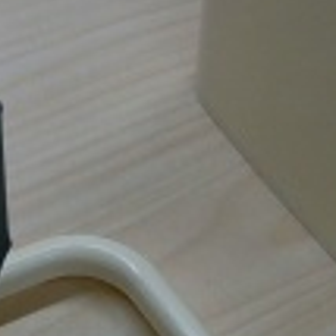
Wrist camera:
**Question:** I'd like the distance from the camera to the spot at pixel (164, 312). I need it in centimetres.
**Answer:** 18.9 centimetres

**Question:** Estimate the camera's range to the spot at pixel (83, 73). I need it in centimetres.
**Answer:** 27.2 centimetres

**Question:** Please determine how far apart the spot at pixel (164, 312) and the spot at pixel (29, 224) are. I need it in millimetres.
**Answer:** 58 millimetres

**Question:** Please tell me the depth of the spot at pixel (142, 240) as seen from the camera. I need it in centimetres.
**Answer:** 22.1 centimetres

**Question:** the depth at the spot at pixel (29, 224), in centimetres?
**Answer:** 22.1 centimetres

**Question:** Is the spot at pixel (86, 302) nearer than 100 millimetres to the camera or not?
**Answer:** no

